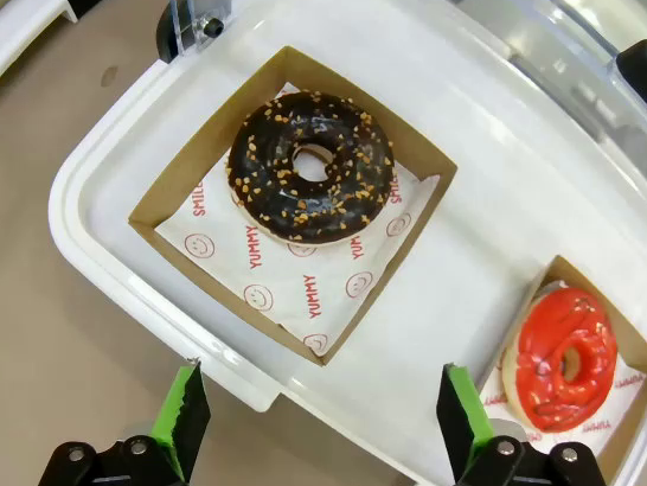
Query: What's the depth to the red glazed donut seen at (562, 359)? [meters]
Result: 0.238 m.
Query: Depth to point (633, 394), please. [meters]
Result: 0.259 m.
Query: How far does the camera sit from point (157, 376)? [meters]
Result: 0.232 m.
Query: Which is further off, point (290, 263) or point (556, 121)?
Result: Point (556, 121).
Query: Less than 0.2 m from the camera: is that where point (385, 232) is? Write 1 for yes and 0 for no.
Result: 0
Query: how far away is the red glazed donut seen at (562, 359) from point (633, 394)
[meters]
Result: 0.103 m.
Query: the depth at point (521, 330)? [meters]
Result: 0.235 m.
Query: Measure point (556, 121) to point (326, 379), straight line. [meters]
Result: 0.261 m.
